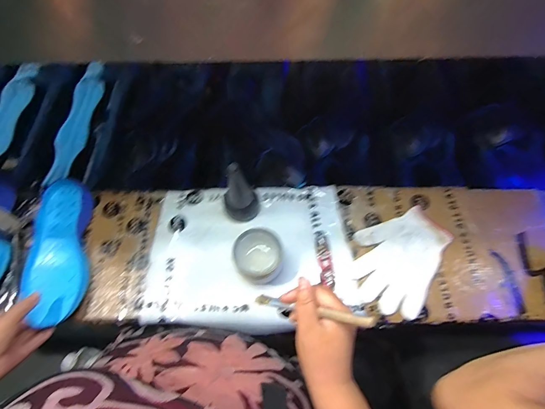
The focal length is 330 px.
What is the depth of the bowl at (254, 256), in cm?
54.7
